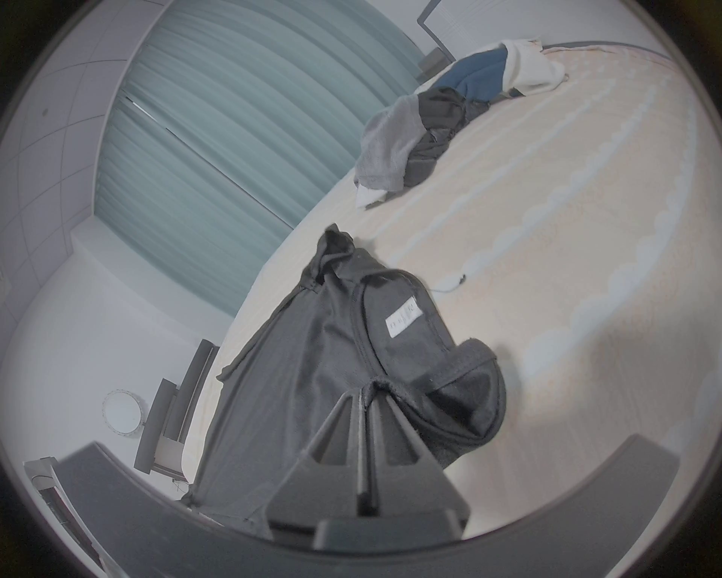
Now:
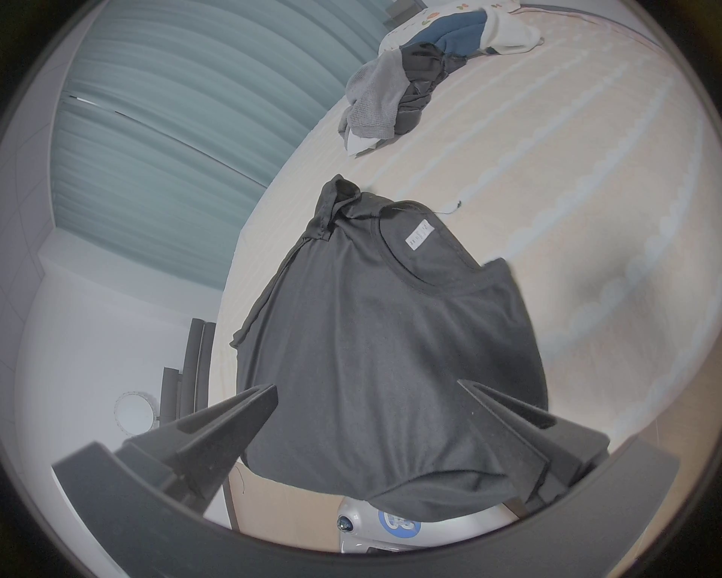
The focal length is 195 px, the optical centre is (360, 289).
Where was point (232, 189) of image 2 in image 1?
[262, 224]
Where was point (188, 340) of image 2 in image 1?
[192, 358]
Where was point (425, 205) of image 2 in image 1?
[417, 277]
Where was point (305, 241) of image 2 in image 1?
[300, 289]
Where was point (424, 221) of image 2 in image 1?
[412, 300]
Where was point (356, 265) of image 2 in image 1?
[329, 339]
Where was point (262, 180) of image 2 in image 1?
[289, 221]
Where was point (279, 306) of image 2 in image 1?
[261, 357]
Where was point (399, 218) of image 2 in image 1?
[386, 289]
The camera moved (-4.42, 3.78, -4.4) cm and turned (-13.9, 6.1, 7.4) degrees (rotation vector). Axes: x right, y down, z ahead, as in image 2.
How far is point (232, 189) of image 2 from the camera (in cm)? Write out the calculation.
Same point in image 1: (262, 224)
Lens distortion: too large to triangulate
Depth ≈ 136.9 cm
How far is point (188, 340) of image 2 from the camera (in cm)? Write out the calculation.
Same point in image 1: (192, 358)
Lens distortion: too large to triangulate
Depth ≈ 168.8 cm
